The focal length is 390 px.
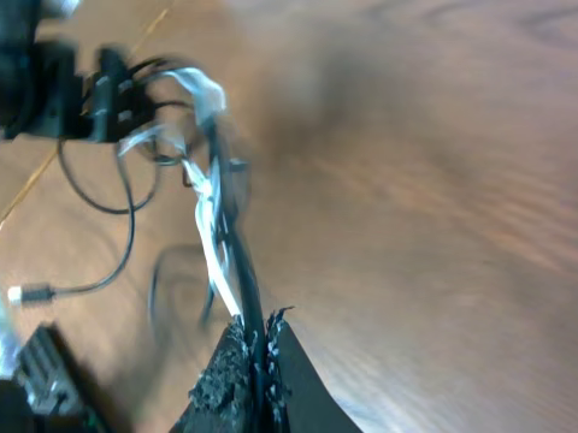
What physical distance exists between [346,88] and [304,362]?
491 mm

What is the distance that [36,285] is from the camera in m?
0.620

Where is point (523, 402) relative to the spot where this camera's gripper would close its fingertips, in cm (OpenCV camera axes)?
(18.2, 10.3, 21.1)

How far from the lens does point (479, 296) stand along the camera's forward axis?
1.143 ft

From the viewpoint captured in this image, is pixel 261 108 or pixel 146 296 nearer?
pixel 146 296

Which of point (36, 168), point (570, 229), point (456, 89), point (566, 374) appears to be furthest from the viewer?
point (36, 168)

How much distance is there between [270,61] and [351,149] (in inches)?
9.34

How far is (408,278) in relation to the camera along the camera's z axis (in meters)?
0.379

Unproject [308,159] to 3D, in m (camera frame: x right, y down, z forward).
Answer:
(0.023, -0.071, 0.492)

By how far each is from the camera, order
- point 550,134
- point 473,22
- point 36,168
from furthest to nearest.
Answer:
point 36,168, point 473,22, point 550,134

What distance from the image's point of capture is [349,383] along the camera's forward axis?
35.8cm

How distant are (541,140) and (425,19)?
0.228 m

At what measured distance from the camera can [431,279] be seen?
0.370 metres

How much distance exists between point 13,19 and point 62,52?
0.128ft

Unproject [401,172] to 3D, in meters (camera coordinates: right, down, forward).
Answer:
(0.119, -0.047, 0.431)

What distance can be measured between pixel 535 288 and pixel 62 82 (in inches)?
15.27

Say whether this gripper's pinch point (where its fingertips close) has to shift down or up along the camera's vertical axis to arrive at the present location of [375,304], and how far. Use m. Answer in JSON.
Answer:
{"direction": "down", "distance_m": 0.049}

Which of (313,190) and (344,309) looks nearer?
(344,309)

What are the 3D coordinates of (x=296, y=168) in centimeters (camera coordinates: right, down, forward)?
(0.9, -6.0, 49.4)

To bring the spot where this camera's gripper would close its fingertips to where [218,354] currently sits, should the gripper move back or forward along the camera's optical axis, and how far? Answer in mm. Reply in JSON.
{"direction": "back", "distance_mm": 19}

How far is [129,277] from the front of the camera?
53.3 cm

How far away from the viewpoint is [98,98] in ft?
0.839

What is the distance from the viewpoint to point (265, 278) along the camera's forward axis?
1.451 feet

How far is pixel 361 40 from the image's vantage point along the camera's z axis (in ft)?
1.793

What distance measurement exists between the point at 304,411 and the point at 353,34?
22.93 inches

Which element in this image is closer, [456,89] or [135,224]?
[456,89]

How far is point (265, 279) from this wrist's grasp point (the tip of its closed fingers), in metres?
0.349
